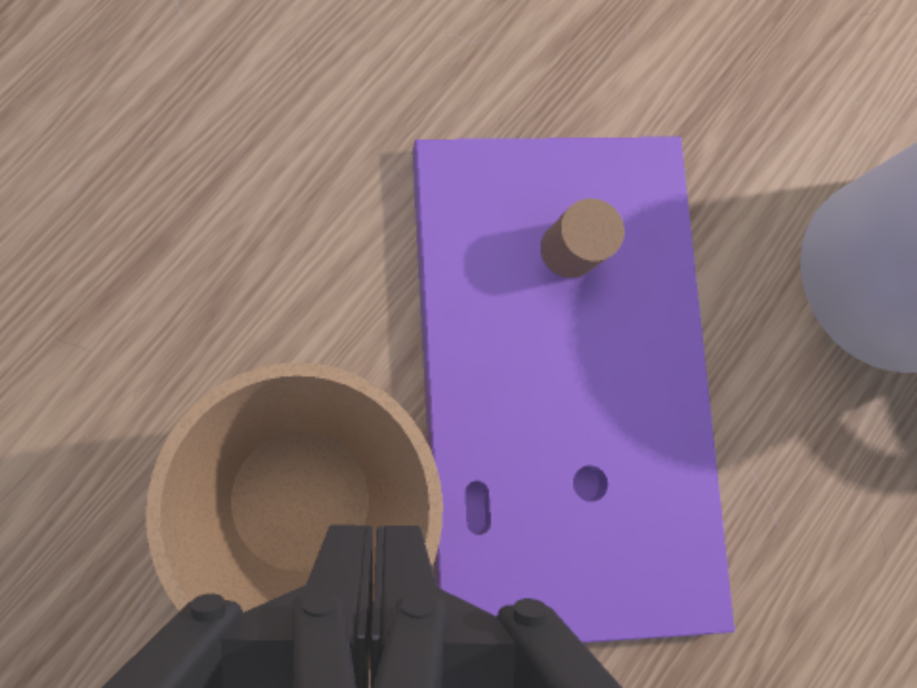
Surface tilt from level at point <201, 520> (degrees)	77°
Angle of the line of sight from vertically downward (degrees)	13°
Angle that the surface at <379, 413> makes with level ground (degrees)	80°
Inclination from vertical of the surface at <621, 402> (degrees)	90°
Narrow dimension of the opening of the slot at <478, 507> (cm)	0.7 centimetres
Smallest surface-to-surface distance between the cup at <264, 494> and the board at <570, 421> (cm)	1.3 centimetres
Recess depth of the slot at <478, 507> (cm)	0.8 centimetres
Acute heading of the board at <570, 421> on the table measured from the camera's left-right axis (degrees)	87°
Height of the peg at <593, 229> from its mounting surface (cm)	2.1 centimetres
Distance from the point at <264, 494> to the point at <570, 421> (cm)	9.1 centimetres
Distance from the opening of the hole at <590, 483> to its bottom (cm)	0.8 centimetres
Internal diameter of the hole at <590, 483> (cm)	1.0 centimetres
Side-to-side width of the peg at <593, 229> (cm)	1.8 centimetres
